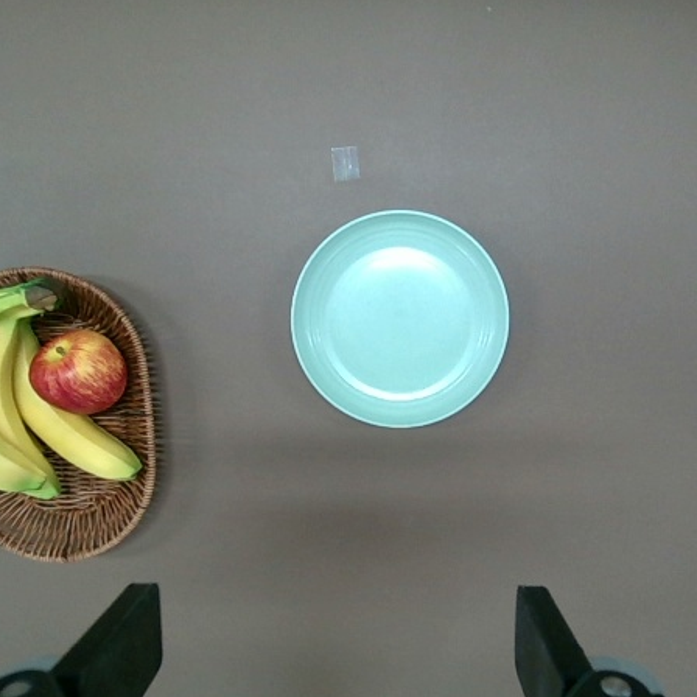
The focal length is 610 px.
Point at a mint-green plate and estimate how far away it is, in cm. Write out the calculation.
Pixel: (402, 318)
Endpoints: (290, 319), (509, 319)
Size in pixels = 509 - 290 = 219 px
Physical size ~ 19.9 cm
Depth = focal length * physical size / size in pixels = 610 * 19.9 / 219 = 55.4 cm
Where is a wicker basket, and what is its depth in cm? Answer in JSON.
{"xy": [78, 528], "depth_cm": 58.8}
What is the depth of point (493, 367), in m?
0.550
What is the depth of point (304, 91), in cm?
54.9
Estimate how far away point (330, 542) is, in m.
0.598
